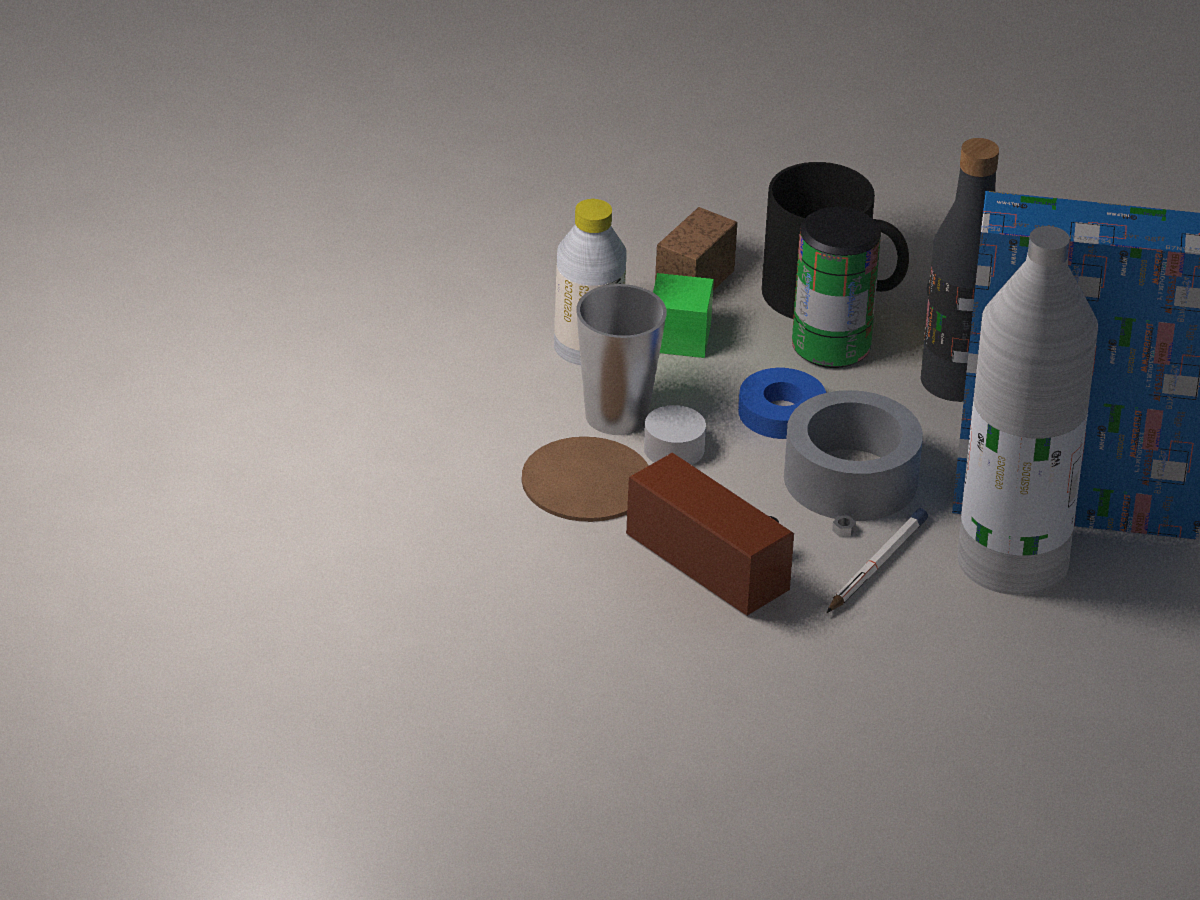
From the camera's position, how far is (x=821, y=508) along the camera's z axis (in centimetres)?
383.4

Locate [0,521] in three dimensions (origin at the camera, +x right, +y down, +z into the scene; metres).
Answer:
(-0.471, 0.056, 3.796)

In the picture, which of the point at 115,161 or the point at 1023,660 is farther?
the point at 115,161

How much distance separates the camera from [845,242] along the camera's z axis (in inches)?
154.43

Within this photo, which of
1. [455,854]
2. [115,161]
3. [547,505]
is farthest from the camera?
[115,161]

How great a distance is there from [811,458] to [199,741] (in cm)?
55.5

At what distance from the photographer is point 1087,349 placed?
11.947 ft

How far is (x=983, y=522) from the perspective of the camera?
3.74 meters

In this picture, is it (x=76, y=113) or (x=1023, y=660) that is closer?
(x=1023, y=660)

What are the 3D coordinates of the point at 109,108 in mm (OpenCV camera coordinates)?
(-432, -300, 4253)

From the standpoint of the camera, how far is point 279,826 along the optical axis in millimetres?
3530

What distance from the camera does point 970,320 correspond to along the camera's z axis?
391.0 cm

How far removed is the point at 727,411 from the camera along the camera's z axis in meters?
3.94

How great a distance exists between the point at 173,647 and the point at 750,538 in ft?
1.48

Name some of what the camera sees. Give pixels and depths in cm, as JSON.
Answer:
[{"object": "block", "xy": [709, 533], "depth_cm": 372.6}, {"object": "bottle", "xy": [584, 269], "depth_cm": 392.3}]

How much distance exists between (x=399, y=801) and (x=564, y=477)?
40.2 cm

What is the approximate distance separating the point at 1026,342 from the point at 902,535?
248 mm

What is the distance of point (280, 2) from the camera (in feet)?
14.43
